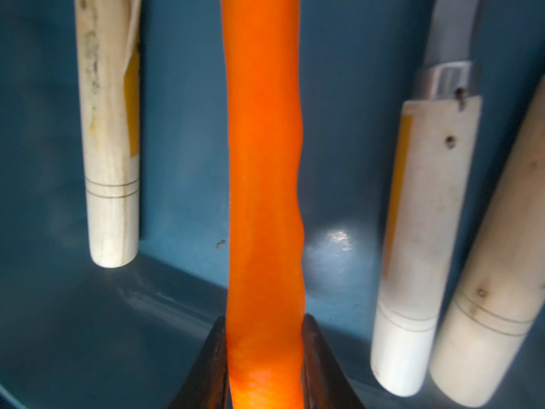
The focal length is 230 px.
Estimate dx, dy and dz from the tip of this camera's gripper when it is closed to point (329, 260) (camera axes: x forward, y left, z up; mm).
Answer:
(25, -35, 22)

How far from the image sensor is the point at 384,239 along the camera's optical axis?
0.365ft

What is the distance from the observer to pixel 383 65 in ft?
0.281

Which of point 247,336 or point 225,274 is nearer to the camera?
point 247,336

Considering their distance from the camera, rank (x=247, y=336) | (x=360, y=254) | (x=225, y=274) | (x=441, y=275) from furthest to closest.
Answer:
(x=225, y=274) > (x=360, y=254) > (x=441, y=275) > (x=247, y=336)

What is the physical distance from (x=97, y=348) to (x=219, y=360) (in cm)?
10.8

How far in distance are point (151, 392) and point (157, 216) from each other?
0.088 m

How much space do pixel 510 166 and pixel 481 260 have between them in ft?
0.112

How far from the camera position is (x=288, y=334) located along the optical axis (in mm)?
69

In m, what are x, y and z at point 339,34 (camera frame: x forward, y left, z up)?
(0.085, -0.024, 0.058)

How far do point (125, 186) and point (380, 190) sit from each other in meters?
0.119

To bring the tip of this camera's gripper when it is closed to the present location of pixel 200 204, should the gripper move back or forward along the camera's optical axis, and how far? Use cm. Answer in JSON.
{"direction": "forward", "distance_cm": 2.7}

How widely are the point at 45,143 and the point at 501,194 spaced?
0.607ft

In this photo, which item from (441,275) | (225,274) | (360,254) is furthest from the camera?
(225,274)

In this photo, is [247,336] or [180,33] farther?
[180,33]

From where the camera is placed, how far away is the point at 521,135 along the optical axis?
8.3 centimetres

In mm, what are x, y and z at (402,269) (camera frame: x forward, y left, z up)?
(93, -50, -23)

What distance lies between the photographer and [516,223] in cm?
8.4

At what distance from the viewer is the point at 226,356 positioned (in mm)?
72

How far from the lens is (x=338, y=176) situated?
0.104 m

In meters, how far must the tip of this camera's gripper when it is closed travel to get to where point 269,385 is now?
0.027

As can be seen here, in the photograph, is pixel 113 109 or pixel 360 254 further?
pixel 360 254

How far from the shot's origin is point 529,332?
10.4 cm

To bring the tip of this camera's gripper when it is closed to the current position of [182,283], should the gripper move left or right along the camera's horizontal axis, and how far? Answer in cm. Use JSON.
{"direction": "left", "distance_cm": 5.3}

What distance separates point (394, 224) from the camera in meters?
0.092

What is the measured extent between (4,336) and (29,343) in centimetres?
1.1

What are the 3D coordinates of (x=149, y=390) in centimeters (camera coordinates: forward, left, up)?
(12.0, 6.7, -9.4)
